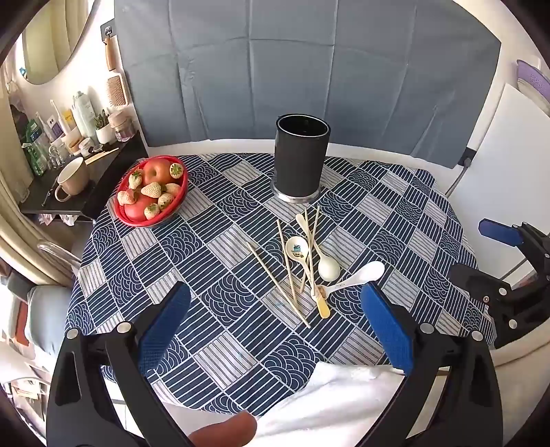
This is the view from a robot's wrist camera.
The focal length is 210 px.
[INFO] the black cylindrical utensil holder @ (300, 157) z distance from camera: 0.38 m
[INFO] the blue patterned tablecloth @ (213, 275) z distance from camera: 0.35 m
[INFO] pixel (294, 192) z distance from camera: 0.45 m
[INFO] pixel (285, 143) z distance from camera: 0.37 m
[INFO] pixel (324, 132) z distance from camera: 0.39 m
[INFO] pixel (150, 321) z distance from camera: 0.07 m
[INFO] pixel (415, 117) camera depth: 0.48 m
